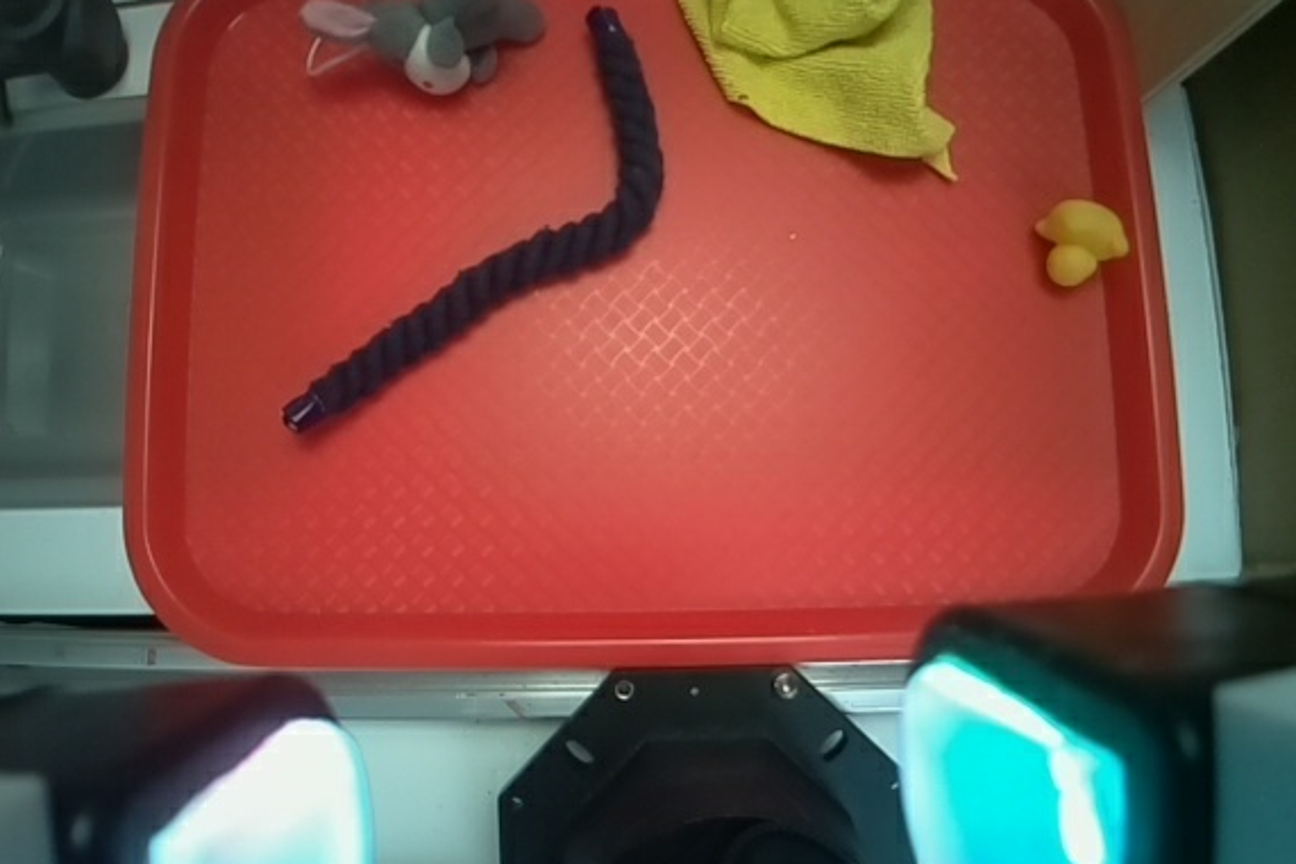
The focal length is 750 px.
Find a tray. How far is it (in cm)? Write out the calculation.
Pixel: (632, 579)
Edge pixels: (134, 299), (1162, 288)
Apparent size = √((1162 - 134)² + (299 - 288)²) = 1028 px
Real size ≈ 40.5 cm
Depth = focal length · real size / apparent size = 750 · 40.5 / 1028 = 29.5 cm
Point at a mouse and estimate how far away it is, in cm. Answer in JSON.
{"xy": [443, 28], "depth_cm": 27.0}
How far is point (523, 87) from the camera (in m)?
0.304
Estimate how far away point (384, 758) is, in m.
0.283
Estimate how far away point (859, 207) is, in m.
0.302
